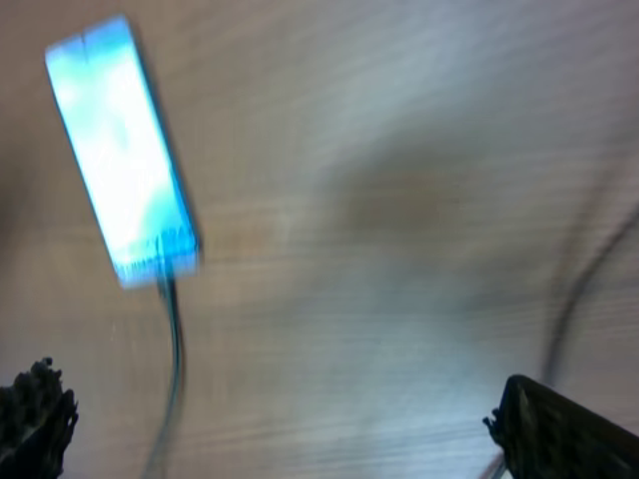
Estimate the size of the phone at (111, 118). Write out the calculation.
Real size ≈ 18.6 cm
Endpoints: (82, 34), (166, 276)
Size in the image = √((166 - 82)² + (276 - 34)²) = 256 px
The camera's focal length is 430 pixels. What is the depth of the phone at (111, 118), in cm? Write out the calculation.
Distance from the camera = focal length × real size / size in the image = 430 × 18.6 / 256 = 31.2 cm
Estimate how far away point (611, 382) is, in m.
0.26
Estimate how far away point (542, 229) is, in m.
0.26
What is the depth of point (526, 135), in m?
0.25
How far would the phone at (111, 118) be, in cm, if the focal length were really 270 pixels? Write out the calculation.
Distance from the camera = focal length × real size / size in the image = 270 × 18.6 / 256 = 19.6 cm
